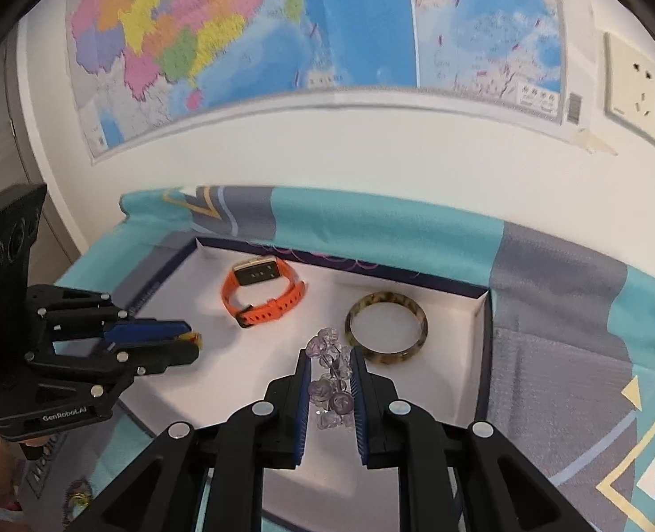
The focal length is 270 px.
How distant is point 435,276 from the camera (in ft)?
0.632

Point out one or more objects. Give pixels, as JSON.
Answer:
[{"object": "dark bead necklace", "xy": [75, 501]}, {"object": "tortoiseshell bangle", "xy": [387, 336]}, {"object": "clear crystal bead bracelet", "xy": [330, 385]}]

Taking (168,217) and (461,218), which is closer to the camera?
(461,218)

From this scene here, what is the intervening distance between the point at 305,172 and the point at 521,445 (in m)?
0.322

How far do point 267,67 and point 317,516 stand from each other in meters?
0.374

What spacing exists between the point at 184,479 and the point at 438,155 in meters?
0.274

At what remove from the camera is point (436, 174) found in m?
0.235

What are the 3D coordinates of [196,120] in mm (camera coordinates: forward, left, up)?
(304, 177, 203)

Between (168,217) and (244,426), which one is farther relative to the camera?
(168,217)

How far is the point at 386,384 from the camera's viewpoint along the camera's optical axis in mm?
91

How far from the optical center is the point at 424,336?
17.9 cm

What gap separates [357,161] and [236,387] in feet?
0.764

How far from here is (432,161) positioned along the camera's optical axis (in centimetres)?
23.0

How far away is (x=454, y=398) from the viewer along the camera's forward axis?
149 mm

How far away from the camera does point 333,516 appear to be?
10.3cm

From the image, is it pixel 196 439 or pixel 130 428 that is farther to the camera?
pixel 130 428

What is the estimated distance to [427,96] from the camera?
19.3 centimetres

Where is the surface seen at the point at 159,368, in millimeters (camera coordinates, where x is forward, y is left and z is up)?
(126, 96, -56)
